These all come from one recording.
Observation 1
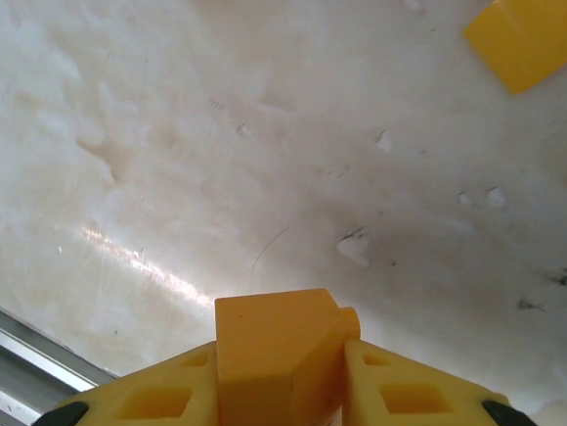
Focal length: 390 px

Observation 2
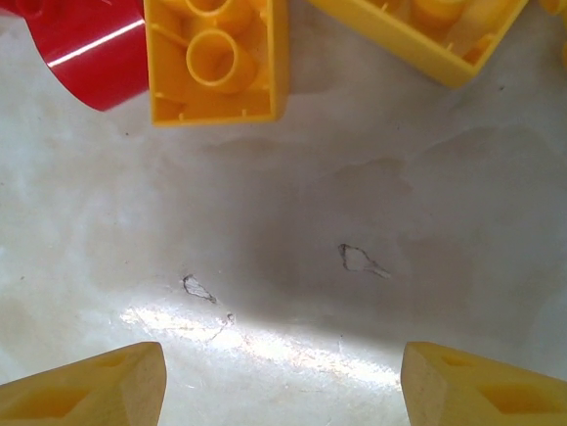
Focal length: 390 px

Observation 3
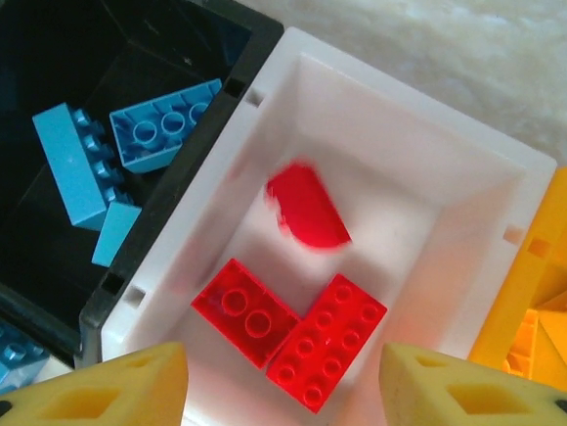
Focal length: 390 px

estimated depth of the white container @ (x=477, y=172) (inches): 6.6
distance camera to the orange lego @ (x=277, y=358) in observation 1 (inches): 3.0
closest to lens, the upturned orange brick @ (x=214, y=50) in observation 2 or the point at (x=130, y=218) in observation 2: upturned orange brick @ (x=214, y=50) in observation 2
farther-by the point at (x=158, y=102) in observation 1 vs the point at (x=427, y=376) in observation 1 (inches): 3.4
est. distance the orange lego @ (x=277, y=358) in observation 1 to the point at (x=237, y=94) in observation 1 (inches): 4.4
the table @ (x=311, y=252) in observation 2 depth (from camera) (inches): 4.5
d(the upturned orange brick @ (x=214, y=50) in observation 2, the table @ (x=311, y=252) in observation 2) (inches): 2.4
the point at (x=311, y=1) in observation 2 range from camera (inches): 3.9
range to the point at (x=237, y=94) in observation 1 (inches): 6.1
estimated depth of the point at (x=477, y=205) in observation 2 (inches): 4.1
